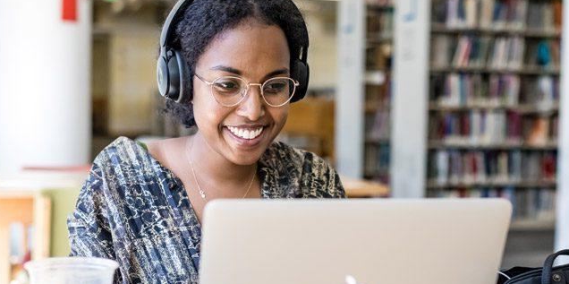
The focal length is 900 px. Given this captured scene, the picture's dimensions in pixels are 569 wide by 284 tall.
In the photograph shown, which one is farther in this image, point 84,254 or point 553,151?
point 553,151

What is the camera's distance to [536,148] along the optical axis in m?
7.03

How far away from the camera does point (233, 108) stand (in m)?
1.56

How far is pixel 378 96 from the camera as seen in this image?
7247mm

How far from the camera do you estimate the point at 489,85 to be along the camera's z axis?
679 cm

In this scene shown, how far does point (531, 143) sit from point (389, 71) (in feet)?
4.09

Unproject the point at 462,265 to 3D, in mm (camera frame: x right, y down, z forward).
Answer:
(197, 137, 990)

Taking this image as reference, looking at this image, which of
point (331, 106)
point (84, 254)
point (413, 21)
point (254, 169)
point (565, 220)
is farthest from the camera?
point (331, 106)

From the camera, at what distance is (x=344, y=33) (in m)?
7.37

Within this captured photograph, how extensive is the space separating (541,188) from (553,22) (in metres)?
1.31

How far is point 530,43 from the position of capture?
271 inches

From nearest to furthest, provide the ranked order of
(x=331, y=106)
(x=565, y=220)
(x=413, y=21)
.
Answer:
(x=565, y=220) → (x=413, y=21) → (x=331, y=106)

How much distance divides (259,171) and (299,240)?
816mm

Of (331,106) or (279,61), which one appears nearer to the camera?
(279,61)

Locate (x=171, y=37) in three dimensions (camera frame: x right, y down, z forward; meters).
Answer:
(-0.20, -0.19, 1.64)

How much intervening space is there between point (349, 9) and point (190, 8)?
5783 mm

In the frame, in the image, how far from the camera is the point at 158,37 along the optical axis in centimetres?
171

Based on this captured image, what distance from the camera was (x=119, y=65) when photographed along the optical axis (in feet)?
58.0

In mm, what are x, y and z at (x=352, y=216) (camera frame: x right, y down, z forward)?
(71, 77, 935)

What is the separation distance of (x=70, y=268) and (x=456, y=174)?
234 inches

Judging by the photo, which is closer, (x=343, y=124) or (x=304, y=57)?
(x=304, y=57)

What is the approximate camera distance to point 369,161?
24.0 feet

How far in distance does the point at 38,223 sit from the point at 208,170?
52.5 inches
